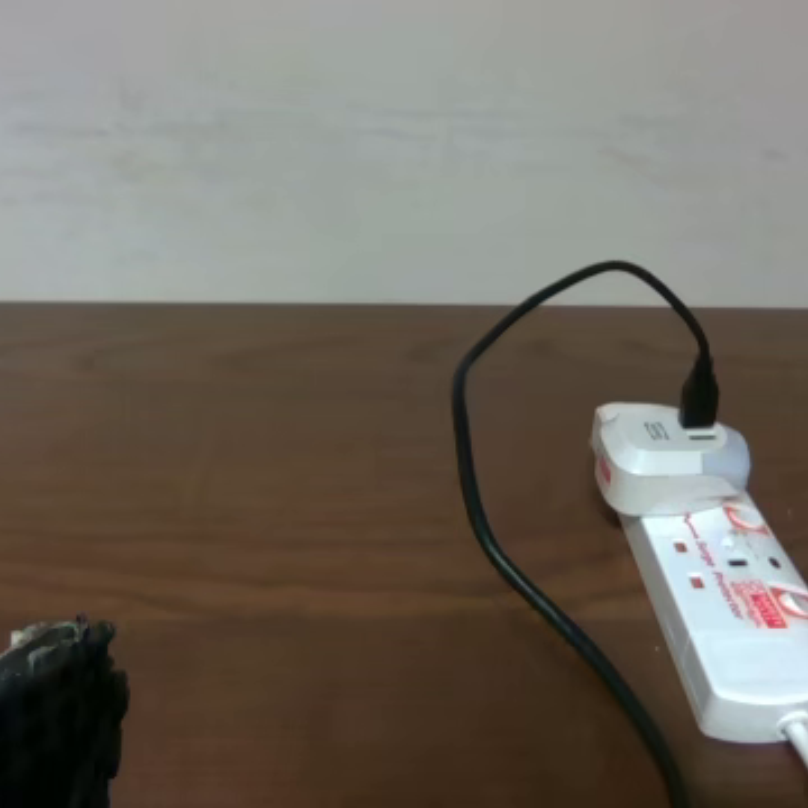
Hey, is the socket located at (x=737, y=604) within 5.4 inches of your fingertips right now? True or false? false
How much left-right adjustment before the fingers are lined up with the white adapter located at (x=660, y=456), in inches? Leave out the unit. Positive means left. -3.9
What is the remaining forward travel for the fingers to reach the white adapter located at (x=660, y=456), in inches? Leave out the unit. 8.9
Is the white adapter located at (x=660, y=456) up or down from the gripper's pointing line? down
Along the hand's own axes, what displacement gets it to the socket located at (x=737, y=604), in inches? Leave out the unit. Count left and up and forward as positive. -4.6, -4.9, 6.3
